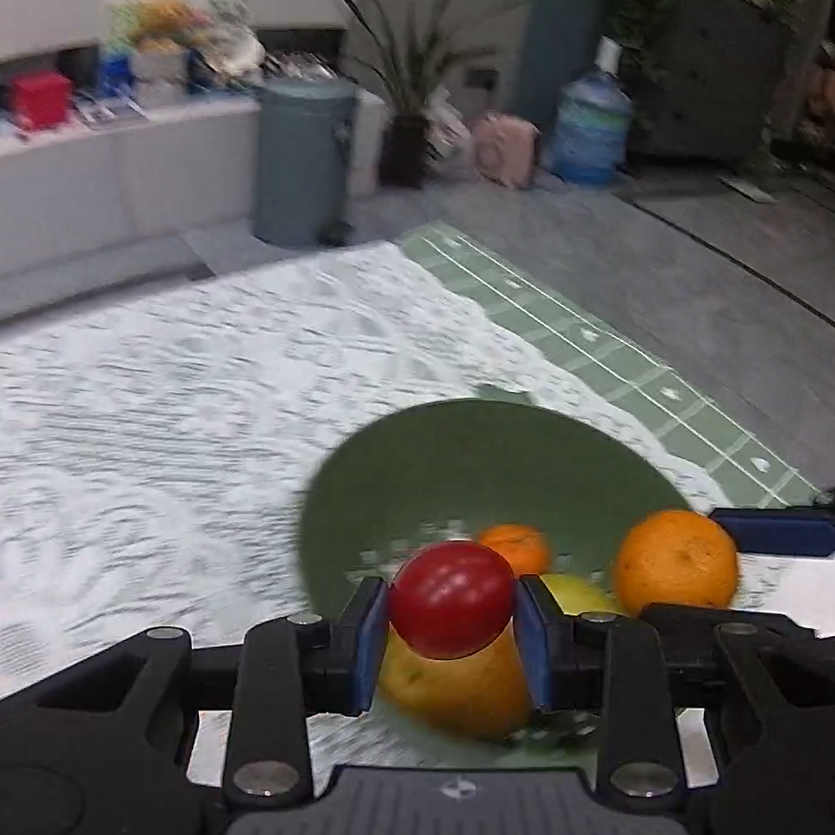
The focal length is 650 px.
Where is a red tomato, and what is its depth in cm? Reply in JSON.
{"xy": [451, 595], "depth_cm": 14.7}
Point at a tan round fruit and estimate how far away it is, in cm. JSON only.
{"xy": [476, 697], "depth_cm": 21.9}
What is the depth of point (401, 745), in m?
0.275
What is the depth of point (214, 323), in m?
0.501
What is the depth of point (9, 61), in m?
1.112
